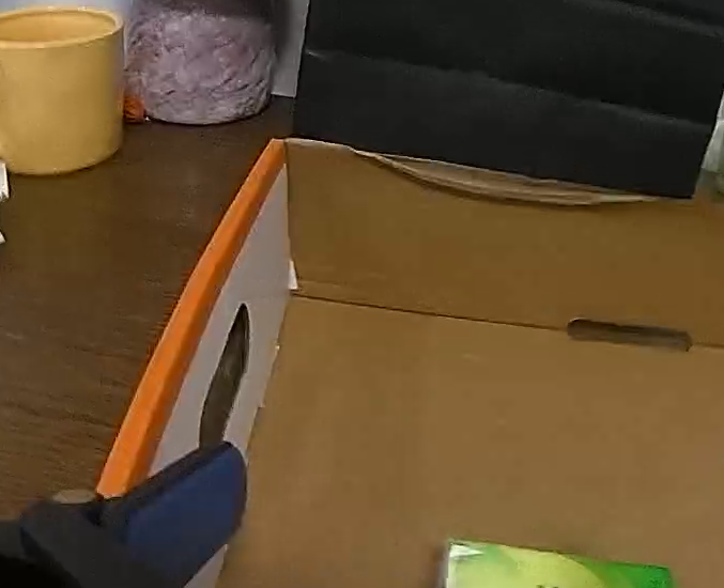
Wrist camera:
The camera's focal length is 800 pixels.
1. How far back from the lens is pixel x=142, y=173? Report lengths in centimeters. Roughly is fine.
44 cm.
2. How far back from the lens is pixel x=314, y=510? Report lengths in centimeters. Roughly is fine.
25 cm.
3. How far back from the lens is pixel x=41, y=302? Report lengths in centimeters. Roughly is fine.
33 cm.
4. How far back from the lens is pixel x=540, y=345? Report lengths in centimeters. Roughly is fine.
34 cm.
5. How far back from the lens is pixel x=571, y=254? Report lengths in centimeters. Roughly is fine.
33 cm.
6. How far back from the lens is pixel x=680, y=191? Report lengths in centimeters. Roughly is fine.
47 cm.
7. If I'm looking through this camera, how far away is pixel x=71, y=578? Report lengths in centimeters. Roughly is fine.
8 cm.
